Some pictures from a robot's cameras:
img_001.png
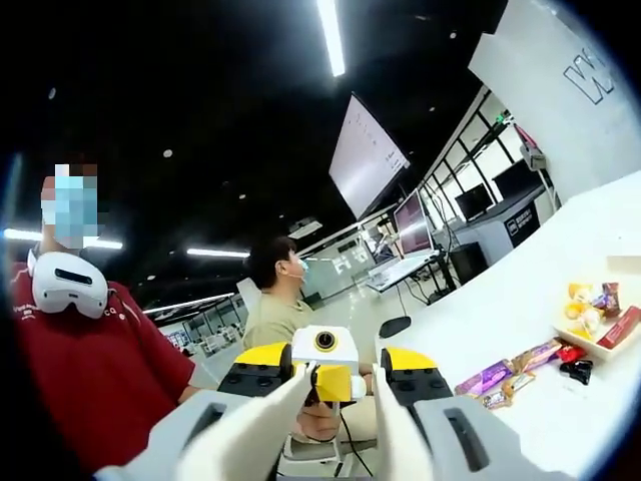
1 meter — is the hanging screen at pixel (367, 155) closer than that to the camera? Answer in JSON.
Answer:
{"estimate": true}
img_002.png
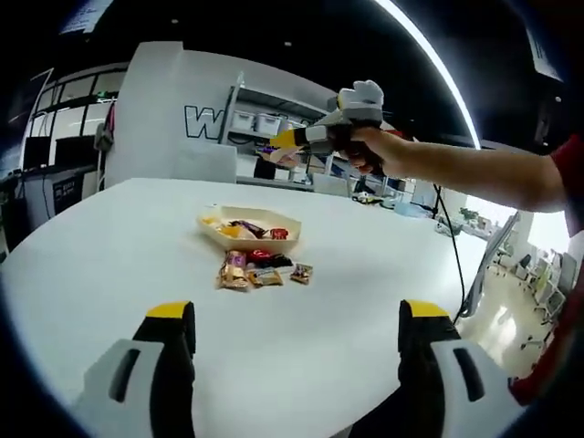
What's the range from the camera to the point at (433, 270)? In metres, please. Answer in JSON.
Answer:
{"estimate_m": 0.36}
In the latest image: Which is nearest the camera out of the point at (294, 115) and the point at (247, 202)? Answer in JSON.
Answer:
{"estimate": "point at (247, 202)"}
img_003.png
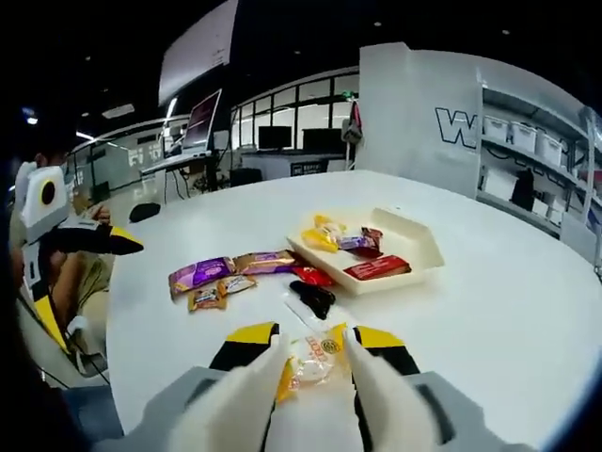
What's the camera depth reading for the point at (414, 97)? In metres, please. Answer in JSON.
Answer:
{"estimate_m": 1.84}
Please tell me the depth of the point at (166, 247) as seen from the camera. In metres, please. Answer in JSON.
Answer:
{"estimate_m": 0.27}
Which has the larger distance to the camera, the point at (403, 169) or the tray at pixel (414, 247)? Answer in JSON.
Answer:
{"estimate": "point at (403, 169)"}
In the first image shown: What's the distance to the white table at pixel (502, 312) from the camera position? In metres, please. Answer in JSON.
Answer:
{"estimate_m": 0.31}
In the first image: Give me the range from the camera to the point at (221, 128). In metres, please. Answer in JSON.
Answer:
{"estimate_m": 1.61}
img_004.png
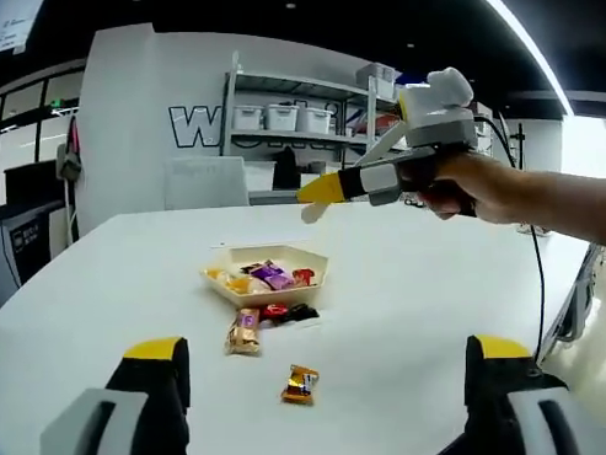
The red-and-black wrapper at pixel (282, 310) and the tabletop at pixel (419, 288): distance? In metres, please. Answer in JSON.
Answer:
{"estimate_m": 0.24}
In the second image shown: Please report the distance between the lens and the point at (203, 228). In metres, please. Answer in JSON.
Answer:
{"estimate_m": 0.32}
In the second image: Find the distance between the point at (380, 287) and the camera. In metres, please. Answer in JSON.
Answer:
{"estimate_m": 0.27}
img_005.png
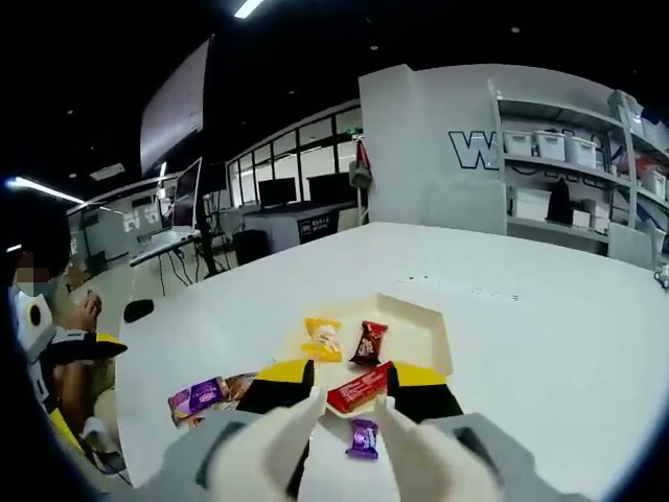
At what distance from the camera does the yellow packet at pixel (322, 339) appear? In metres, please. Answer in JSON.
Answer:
{"estimate_m": 0.26}
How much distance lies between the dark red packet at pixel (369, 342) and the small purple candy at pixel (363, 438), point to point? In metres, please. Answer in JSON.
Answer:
{"estimate_m": 0.13}
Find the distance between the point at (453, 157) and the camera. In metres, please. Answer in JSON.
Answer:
{"estimate_m": 2.11}
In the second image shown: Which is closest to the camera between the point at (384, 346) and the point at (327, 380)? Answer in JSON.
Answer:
{"estimate": "point at (327, 380)"}
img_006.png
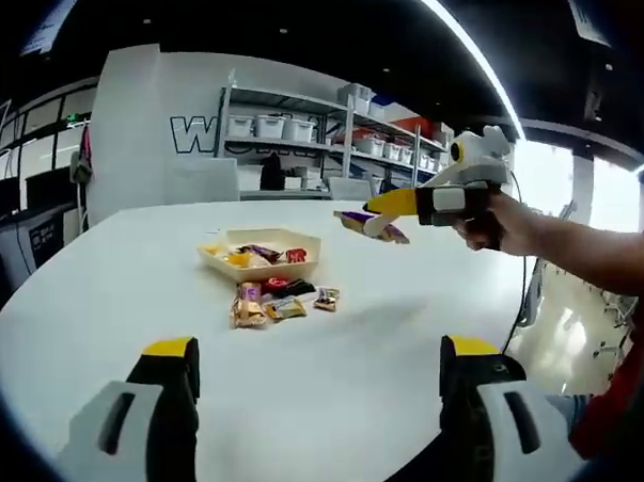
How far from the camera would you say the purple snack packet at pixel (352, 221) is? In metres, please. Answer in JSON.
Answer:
{"estimate_m": 0.24}
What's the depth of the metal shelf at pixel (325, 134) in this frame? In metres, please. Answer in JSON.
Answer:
{"estimate_m": 2.99}
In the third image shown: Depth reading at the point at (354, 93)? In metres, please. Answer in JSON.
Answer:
{"estimate_m": 2.86}
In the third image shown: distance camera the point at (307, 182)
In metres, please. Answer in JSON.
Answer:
{"estimate_m": 0.71}
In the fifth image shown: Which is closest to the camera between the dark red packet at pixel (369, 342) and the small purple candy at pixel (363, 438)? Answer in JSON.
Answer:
{"estimate": "small purple candy"}
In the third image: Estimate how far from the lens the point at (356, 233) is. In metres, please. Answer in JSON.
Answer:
{"estimate_m": 0.31}
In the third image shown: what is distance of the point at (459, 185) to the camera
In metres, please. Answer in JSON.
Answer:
{"estimate_m": 0.87}
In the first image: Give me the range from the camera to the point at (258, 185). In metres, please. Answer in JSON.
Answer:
{"estimate_m": 2.83}
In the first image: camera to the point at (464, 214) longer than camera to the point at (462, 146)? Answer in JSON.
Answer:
{"estimate": false}
